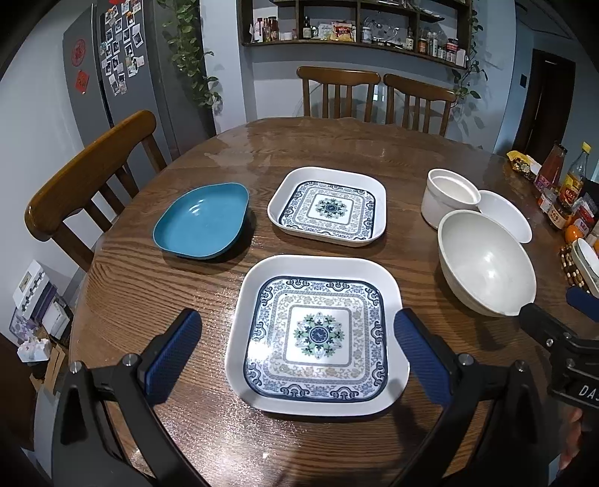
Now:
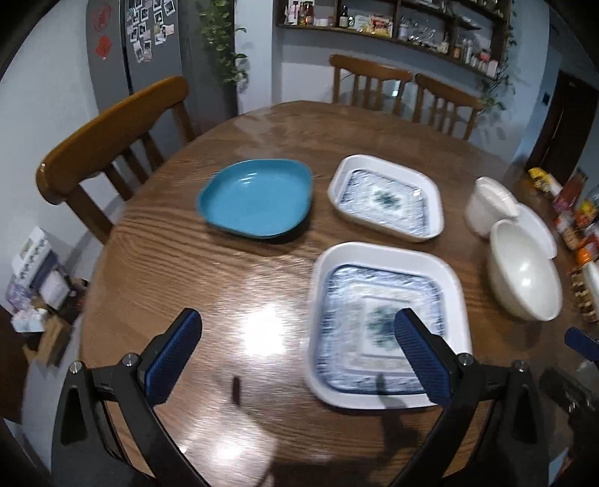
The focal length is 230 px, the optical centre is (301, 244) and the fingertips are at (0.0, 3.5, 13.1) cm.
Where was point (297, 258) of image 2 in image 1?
[235, 274]
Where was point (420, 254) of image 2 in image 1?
[355, 259]
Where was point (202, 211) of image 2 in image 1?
[157, 240]
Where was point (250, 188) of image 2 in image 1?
[198, 214]
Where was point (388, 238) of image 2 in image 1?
[329, 246]
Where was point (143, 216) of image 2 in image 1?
[116, 246]
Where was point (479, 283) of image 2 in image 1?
[436, 282]
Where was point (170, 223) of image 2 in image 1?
[136, 251]
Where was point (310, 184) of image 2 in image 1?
[247, 204]
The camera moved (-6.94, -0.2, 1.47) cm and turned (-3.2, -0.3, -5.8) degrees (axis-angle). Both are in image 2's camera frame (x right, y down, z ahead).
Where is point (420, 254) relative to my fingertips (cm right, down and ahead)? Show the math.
Match in image 1: (355, 259)
Lens distortion: too large to triangulate
Depth ~ 22.7 cm
Right of the camera ~ 13.1 cm
Down from the camera ~ 1.0 cm
From the fingertips = (right, down, depth) - fingertips = (13.1, 1.0, 22.7) - (0.0, 3.5, 13.1) = (13.1, -2.5, 9.6) cm
Between the fingers? no
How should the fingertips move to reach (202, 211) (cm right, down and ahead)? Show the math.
Match in image 1: (157, 240)
Lens distortion: too large to triangulate
Depth ~ 24.0 cm
Right of the camera ~ -11.1 cm
Down from the camera ~ -3.7 cm
From the fingertips = (right, down, depth) - fingertips = (-11.1, -3.7, 24.0) - (0.0, 3.5, 13.1) = (-11.1, -7.2, 10.9) cm
Between the fingers? no
